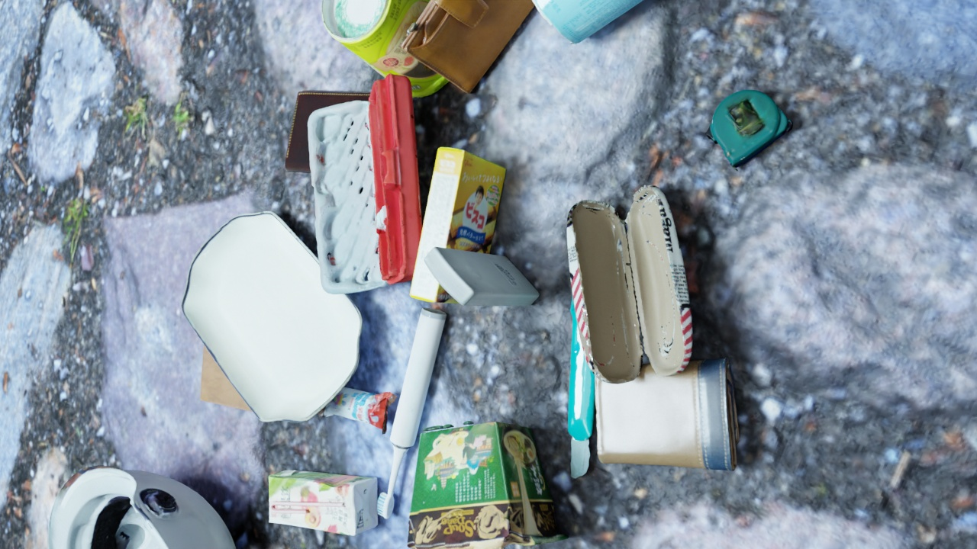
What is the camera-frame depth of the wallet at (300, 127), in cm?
78.2
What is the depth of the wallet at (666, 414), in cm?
59.2
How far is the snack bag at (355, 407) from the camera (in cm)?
74.3
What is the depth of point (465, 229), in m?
0.643
